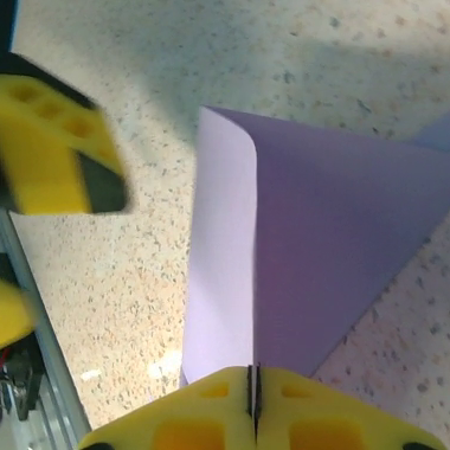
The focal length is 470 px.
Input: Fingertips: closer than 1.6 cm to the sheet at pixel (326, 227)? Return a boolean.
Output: false
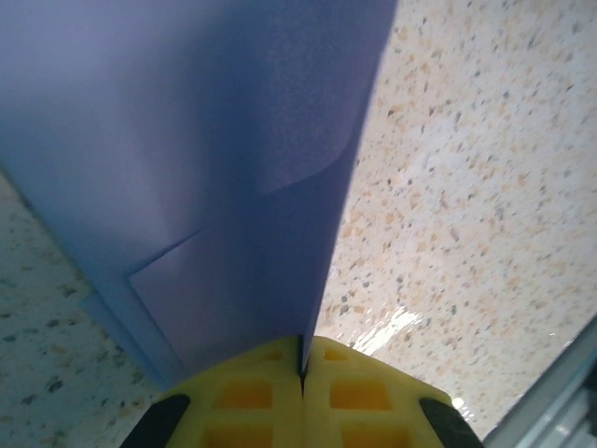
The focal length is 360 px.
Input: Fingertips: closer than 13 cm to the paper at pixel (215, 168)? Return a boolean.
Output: true
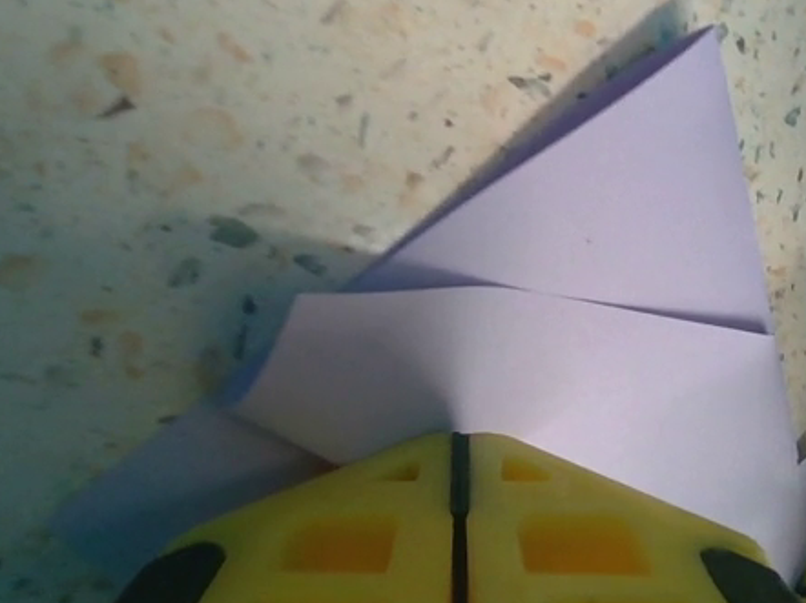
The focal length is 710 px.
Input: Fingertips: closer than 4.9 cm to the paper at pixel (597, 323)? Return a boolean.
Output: true
